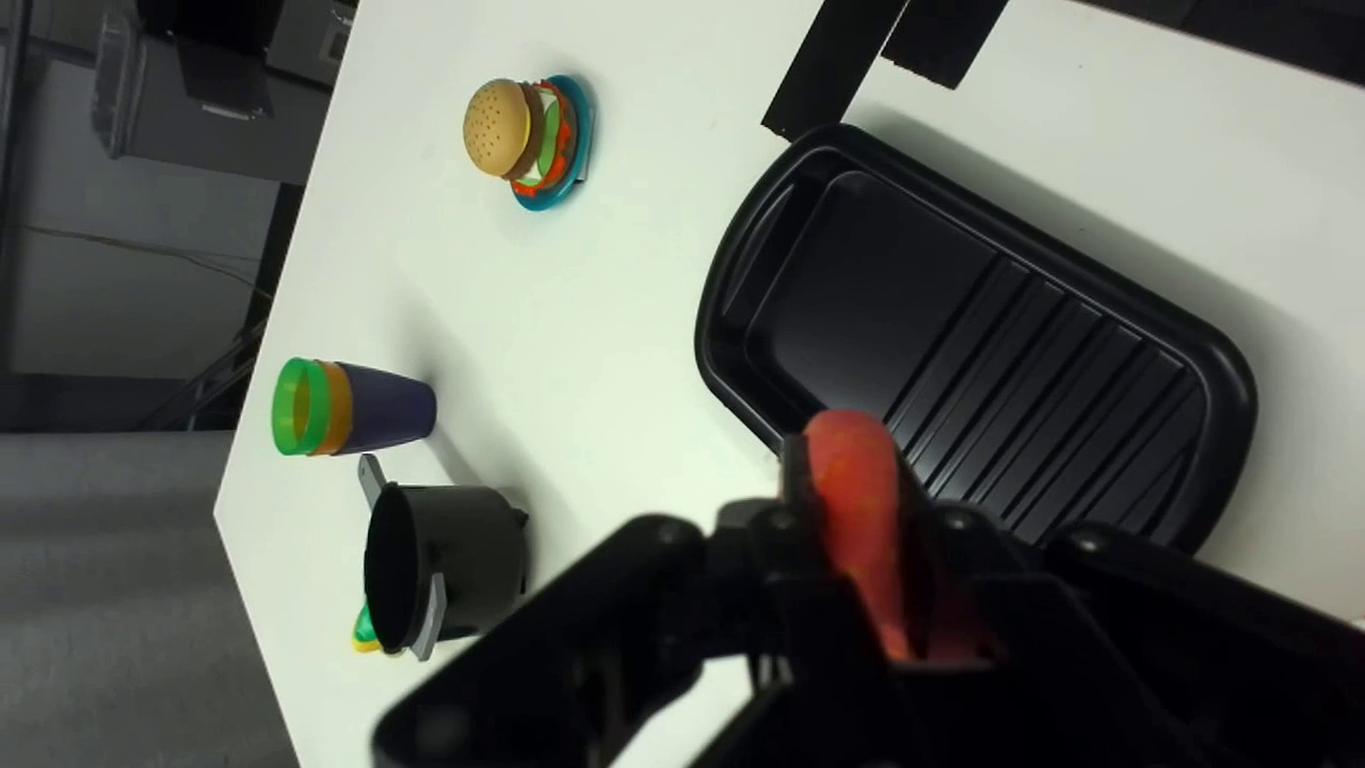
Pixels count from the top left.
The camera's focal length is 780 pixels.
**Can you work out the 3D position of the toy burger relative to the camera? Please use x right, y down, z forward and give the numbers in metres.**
(-0.110, -0.185, 0.544)

